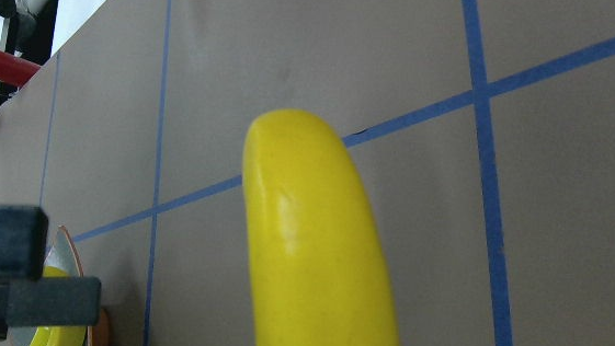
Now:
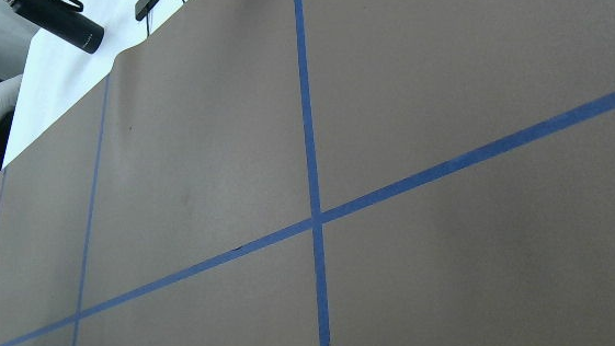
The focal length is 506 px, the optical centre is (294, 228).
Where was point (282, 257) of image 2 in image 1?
[427, 141]
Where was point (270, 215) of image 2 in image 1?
[407, 88]
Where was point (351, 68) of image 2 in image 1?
out of view
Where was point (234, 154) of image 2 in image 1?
[352, 15]
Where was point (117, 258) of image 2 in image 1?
[200, 146]
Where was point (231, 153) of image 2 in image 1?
[349, 14]
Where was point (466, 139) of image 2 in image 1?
out of view
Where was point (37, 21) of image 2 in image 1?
out of view
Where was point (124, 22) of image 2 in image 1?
out of view
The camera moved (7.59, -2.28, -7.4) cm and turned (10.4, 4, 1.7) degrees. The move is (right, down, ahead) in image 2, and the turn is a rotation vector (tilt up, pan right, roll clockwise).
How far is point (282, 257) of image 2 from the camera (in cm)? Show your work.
In image 1: (427, 141)
Lens distortion: small
Corrected for the turn = (427, 141) rotated by (-10.4, -4, -1.7) degrees = (387, 231)
Disparity in x = 387 - 282 = 105 px
Pixels from centre = 387 - 294 = 93 px
Depth = (focal length * move right - pixels from centre * move ahead) / disparity = (506 * 7.59 - 93 * (-7.4)) / 105 = (3840.54 - (-688.2)) / 105 = 4528.74 / 105 = 43.1 cm
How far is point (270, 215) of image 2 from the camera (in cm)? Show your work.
In image 1: (407, 88)
Lens distortion: small
Corrected for the turn = (407, 88) rotated by (-10.4, -4, -1.7) degrees = (365, 182)
Disparity in x = 365 - 270 = 95 px
Pixels from centre = 365 - 294 = 71 px
Depth = (focal length * move right - pixels from centre * move ahead) / disparity = (506 * 7.59 - 71 * (-7.4)) / 95 = (3840.54 - (-525.4)) / 95 = 4365.94 / 95 = 46.0 cm
